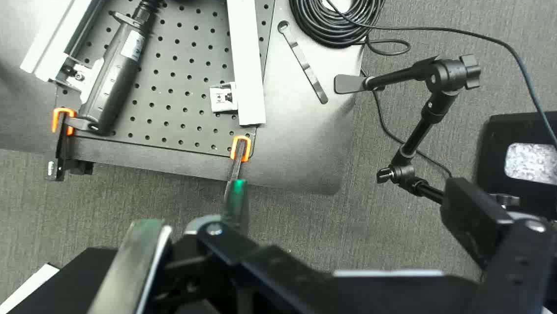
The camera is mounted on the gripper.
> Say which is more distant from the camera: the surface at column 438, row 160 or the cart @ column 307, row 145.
the surface at column 438, row 160
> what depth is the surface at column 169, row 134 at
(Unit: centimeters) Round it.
56 centimeters
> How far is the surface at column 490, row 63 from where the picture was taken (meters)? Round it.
1.40 meters
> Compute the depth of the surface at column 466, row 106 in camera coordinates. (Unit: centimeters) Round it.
140 centimeters
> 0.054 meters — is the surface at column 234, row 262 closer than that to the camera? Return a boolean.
false
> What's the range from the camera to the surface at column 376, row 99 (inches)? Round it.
52 inches
